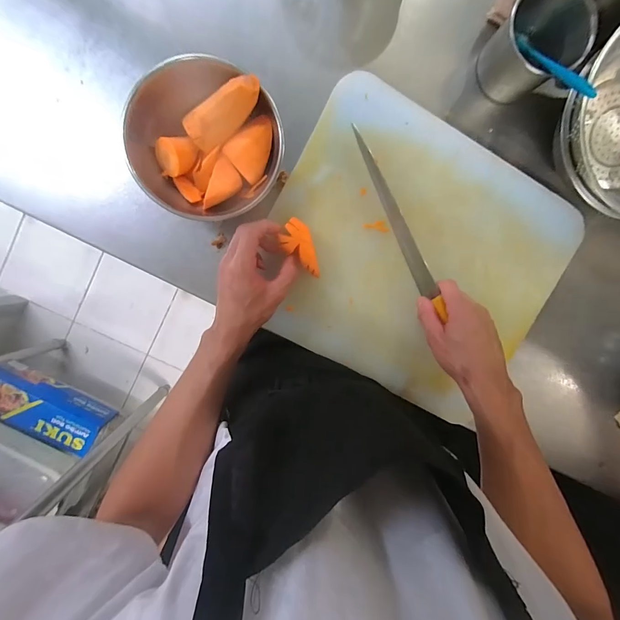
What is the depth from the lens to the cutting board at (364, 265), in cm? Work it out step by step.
Edge pixels: (286, 180), (530, 327)
Physical size across the line of sight ≈ 38.1 cm
Size in pixels = sqrt((530 - 286)^2 + (327 - 180)^2) = 285 px
Focal length ≈ 320 px
Depth = focal length * physical size / size in pixels = 320 * 38.1 / 285 = 42.8 cm
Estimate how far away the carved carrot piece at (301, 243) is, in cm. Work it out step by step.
Edge pixels: (278, 238), (319, 272)
Physical size across the line of sight ≈ 6.4 cm
Size in pixels = sqrt((319 - 278)^2 + (272 - 238)^2) = 53 px
Depth = focal length * physical size / size in pixels = 320 * 6.4 / 53 = 38.6 cm
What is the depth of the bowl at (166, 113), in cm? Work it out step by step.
Edge pixels: (203, 54), (203, 221)
Physical size across the line of sight ≈ 20.0 cm
Size in pixels = 221 - 54 = 167 px
Depth = focal length * physical size / size in pixels = 320 * 20.0 / 167 = 38.3 cm
